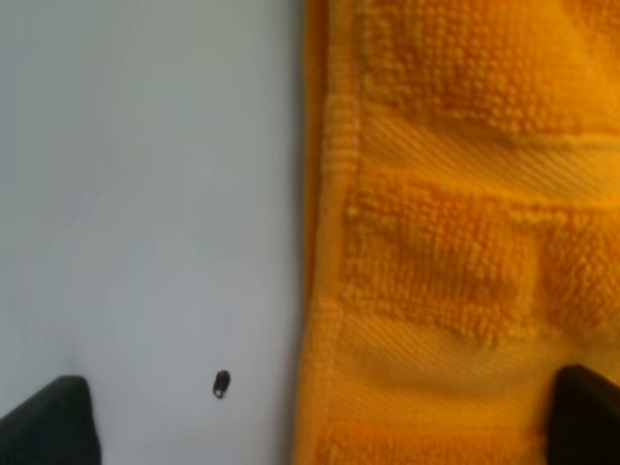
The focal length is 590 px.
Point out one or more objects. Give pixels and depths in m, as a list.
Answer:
- table (145, 194): 0.111 m
- towel (456, 233): 0.102 m

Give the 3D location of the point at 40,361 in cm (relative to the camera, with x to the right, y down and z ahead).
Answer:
(-5.8, 2.7, 12.8)

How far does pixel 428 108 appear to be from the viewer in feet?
0.313

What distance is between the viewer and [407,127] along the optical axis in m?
0.098

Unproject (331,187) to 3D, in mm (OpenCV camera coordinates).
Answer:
(4, -8, 105)

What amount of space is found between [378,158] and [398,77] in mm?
14

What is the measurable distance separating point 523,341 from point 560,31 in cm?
5.6

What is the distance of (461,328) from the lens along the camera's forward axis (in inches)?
4.42

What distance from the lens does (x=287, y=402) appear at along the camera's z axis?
0.432ft

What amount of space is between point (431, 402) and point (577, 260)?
0.144ft

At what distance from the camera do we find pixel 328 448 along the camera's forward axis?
5.16 inches

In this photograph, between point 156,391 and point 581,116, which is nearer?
point 581,116

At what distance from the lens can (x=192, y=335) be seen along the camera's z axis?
12.4 centimetres

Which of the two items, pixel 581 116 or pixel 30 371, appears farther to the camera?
pixel 30 371

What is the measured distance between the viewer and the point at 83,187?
11.0 centimetres

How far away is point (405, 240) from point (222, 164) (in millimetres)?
36

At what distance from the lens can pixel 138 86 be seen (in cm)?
10.2
